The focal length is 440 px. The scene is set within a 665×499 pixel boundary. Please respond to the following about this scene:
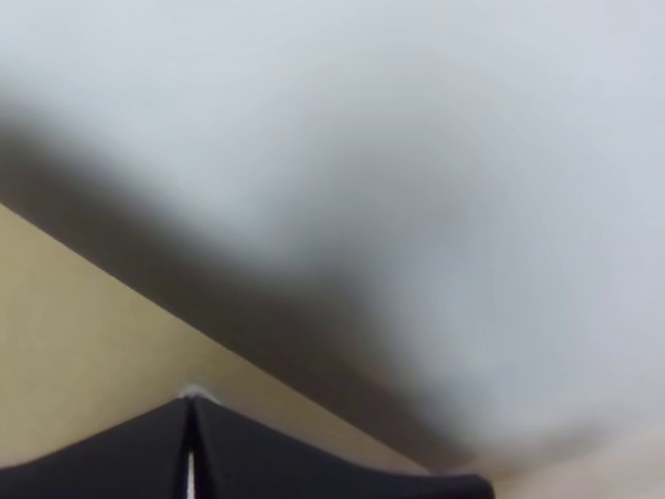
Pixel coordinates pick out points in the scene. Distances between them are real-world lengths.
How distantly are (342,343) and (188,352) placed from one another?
388 millimetres

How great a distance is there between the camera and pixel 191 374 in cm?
27.5

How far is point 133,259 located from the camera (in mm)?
531

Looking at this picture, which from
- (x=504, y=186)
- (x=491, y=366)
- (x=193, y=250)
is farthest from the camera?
(x=491, y=366)

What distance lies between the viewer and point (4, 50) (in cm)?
32.1

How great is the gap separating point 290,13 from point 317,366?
52.4 centimetres

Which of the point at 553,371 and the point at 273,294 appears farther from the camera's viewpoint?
the point at 553,371

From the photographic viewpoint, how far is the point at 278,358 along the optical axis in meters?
0.68

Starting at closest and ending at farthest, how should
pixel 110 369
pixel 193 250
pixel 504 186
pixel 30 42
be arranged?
pixel 110 369 < pixel 30 42 < pixel 504 186 < pixel 193 250

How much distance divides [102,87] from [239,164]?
15.8 cm

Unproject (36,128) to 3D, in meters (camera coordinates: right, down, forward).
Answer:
(-0.310, -0.144, 0.390)

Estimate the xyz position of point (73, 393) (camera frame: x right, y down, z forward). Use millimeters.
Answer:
(-138, 79, 200)

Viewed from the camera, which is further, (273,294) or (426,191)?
(273,294)

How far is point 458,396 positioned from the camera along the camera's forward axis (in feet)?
2.45

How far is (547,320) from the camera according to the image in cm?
59.3

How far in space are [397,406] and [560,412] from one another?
15.02 inches

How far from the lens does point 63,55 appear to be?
33.8 centimetres

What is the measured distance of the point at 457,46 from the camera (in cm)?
34.8

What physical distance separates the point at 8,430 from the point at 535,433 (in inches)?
39.67

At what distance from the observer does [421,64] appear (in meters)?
0.36

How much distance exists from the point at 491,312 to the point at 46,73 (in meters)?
0.61

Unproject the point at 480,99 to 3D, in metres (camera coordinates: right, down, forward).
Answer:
(0.145, -0.137, 0.380)

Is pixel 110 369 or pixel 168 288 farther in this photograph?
pixel 168 288
